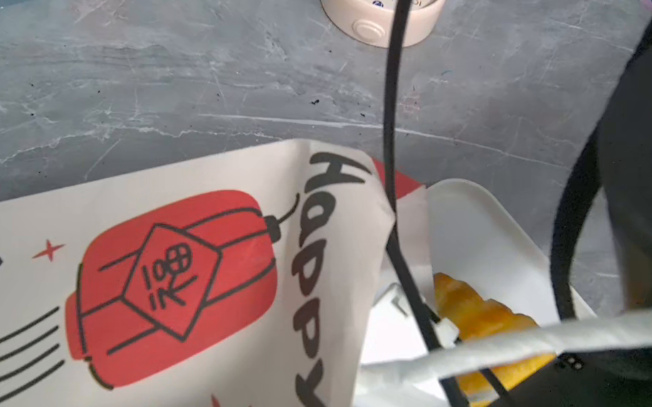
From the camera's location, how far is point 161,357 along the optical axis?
149mm

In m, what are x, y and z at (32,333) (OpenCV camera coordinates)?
(-0.108, 0.045, 0.173)

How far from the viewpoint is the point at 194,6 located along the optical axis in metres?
0.463

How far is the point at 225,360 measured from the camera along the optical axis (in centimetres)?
13.9

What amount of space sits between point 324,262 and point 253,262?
0.034 m

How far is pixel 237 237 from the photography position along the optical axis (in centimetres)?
16.4

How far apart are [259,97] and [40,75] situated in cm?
17.5

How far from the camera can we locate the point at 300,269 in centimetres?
13.9

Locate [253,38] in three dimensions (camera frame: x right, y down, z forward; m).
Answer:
(-0.068, -0.142, 0.454)

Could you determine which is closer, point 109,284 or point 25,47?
point 109,284

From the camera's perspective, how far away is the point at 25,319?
178mm

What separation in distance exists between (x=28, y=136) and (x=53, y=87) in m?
0.048

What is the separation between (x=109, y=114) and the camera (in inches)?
15.11

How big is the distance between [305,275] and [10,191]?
0.976ft

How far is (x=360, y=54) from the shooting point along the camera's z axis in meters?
0.467

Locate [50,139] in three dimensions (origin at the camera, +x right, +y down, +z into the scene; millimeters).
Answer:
(-208, -44, 363)

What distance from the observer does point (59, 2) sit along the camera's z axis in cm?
43.7

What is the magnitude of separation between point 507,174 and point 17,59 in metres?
0.421

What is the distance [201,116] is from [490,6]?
346 millimetres
